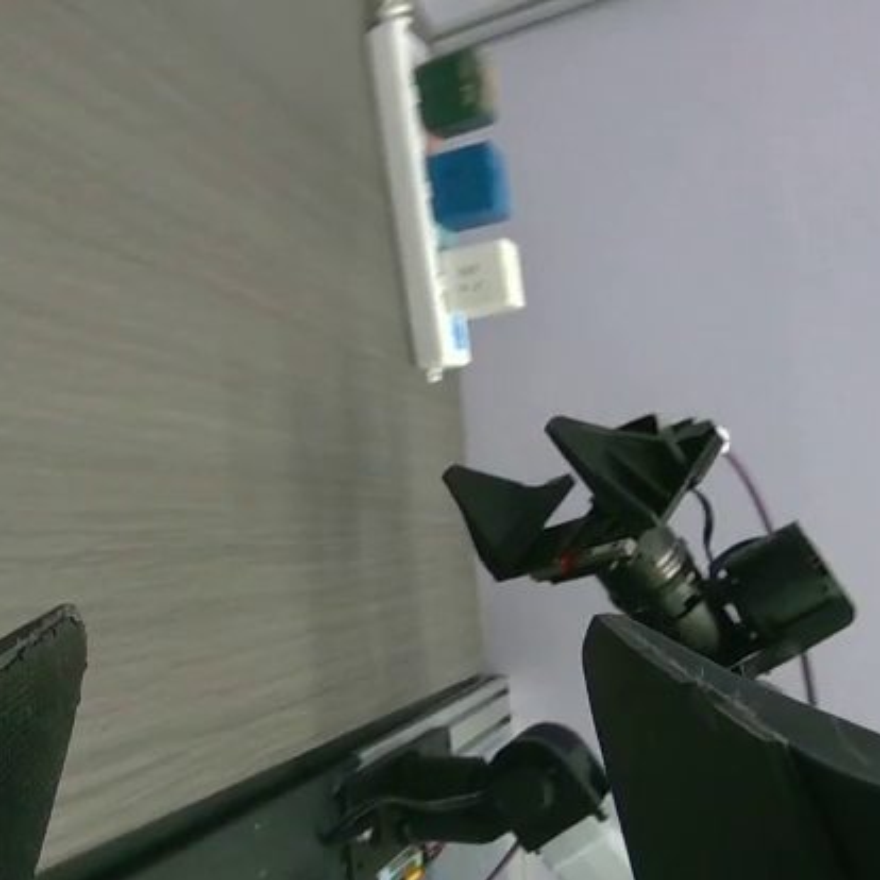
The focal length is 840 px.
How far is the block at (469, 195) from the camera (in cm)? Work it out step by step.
True span: about 6.8 cm
Edges: (460, 148), (475, 225)
Span in pixels = sqrt((475 - 460)^2 + (225 - 148)^2) = 78 px
Depth = focal length * true span / span in pixels = 840 * 6.8 / 78 = 73.2 cm
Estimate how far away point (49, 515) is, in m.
0.353
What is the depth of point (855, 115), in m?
0.769
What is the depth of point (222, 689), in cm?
45.2
